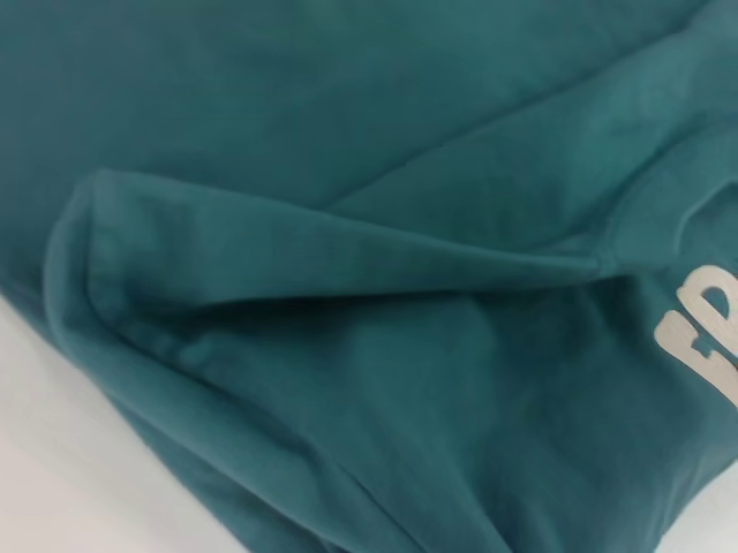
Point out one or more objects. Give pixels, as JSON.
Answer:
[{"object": "shirt", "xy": [347, 265]}]

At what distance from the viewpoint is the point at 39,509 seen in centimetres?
19.2

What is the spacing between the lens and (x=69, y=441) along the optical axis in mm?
201

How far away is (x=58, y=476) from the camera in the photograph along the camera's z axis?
0.646 ft

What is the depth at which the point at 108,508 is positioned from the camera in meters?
0.20

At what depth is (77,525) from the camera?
7.59 inches

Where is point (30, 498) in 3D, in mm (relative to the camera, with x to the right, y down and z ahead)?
(-90, 59, 193)

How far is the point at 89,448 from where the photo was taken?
0.661 feet

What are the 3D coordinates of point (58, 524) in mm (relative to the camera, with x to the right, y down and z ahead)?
(-82, 66, 192)

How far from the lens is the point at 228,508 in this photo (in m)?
0.20

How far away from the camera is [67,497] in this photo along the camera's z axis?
0.641 ft
